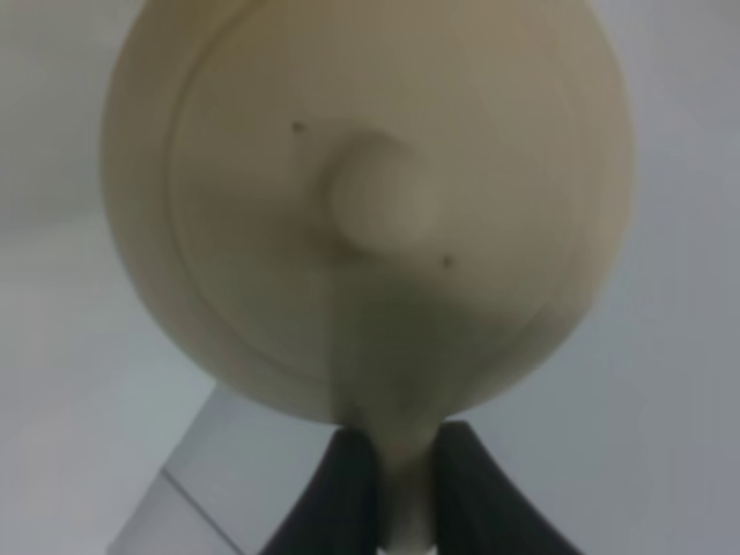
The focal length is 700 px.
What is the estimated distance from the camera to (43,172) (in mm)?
165

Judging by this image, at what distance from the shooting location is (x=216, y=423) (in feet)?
1.298

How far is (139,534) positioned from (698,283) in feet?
1.097

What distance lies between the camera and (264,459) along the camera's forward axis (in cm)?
40.9

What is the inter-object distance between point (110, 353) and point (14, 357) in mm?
44

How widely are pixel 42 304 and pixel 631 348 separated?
0.276 meters

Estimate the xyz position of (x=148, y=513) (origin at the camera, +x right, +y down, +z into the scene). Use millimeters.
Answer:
(-127, 134, 403)

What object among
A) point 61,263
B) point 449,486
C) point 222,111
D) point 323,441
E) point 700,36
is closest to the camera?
point 449,486

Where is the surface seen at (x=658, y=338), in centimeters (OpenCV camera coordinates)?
(14.3, 3.0, 35.5)

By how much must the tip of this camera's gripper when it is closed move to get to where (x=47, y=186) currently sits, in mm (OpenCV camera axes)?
(-79, -52, 48)

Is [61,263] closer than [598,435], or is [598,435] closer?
[61,263]

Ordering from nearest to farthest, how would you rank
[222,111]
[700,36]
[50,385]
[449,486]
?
1. [449,486]
2. [222,111]
3. [50,385]
4. [700,36]

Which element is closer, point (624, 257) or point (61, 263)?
point (61, 263)

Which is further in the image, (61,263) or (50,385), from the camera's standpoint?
(50,385)

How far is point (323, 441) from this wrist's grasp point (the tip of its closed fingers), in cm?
29.6

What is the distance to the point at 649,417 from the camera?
1.180ft

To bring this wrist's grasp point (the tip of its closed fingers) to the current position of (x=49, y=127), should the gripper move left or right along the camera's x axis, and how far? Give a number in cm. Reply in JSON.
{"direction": "left", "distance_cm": 7.4}

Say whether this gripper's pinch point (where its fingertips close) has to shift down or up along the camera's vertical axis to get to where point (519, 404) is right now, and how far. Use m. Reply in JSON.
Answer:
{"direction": "down", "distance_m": 0.037}

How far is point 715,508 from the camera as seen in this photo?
35.0 cm

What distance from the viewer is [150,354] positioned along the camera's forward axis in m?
0.271

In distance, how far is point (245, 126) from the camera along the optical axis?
11.9 cm

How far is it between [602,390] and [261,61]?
0.975ft

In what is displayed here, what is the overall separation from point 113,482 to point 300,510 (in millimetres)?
271

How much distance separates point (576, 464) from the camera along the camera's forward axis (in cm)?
37.2

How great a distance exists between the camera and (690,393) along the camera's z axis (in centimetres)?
35.3

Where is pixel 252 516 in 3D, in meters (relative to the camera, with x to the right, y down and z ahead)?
(-0.069, 0.137, 0.408)

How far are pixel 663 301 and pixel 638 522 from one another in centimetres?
11.5
